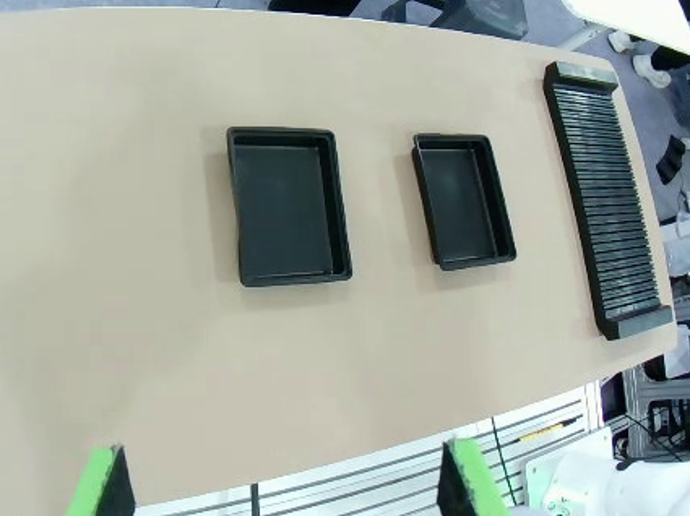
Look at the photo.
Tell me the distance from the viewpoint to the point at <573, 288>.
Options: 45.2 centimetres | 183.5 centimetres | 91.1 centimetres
91.1 centimetres
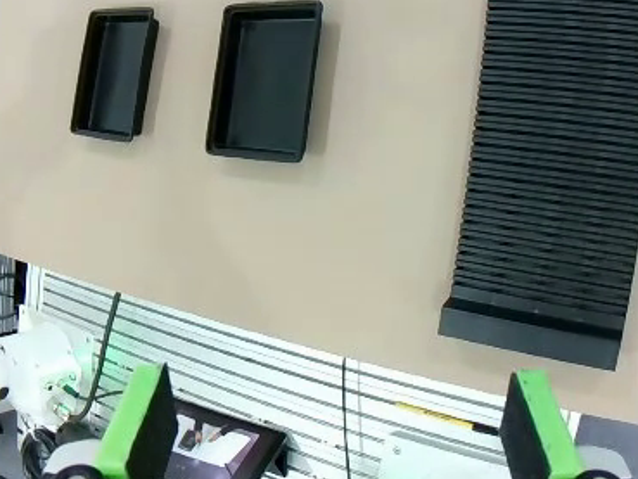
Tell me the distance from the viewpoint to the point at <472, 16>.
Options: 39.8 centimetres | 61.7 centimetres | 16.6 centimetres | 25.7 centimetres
61.7 centimetres
